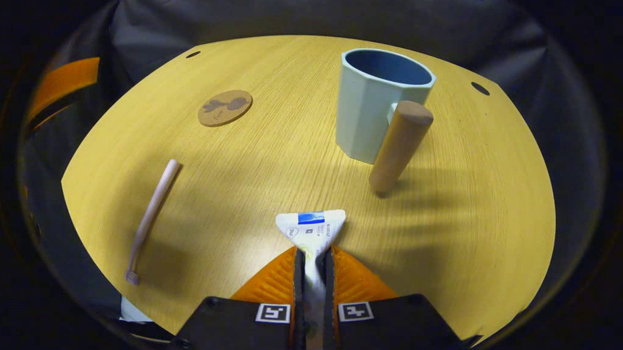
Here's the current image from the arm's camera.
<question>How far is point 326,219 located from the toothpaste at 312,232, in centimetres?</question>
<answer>The distance is about 1.5 centimetres.</answer>
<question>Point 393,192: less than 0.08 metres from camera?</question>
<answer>no</answer>
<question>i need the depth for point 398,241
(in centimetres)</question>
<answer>Somewhere near 14.8 centimetres.</answer>
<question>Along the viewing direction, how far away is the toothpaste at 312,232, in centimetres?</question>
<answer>Depth: 12.8 centimetres.</answer>
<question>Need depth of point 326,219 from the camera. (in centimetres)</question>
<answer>Estimated at 13.7 centimetres.</answer>
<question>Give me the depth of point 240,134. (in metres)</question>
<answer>I'd estimate 0.219 metres.</answer>
